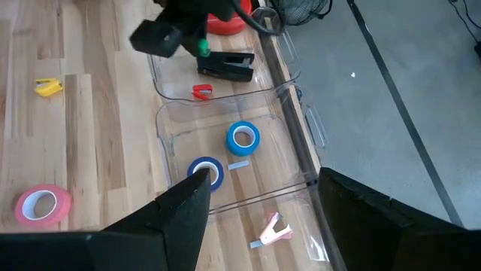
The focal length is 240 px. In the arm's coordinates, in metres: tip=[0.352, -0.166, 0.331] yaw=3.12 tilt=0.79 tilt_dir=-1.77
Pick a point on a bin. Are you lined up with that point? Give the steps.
Bin: pixel (176, 95)
Where the gripper would land if lowered straight down: (216, 225)
Offset right in the image ≈ -0.091 m
Offset up in the image ≈ 0.244 m
Image right, in the arm's axes = (cos(yaw), sin(yaw)) = (cos(3.12), sin(3.12)) = (-1.000, 0.022)
Image up, in the arm's axes = (-sin(yaw), cos(yaw)) = (-0.022, -1.000)
Move = offset right × image right + offset up × image up = -0.091 × (-1.000, 0.022) + 0.244 × (-0.022, -1.000) = (0.086, -0.246) m
Target = tip + move = (0.352, -0.166) + (0.086, -0.246) = (0.438, -0.412) m
Distance to move = √(0.086² + (-0.246)²) = 0.261 m
Lined up (within 0.02 m)? 0.261 ≥ 0.02, so no
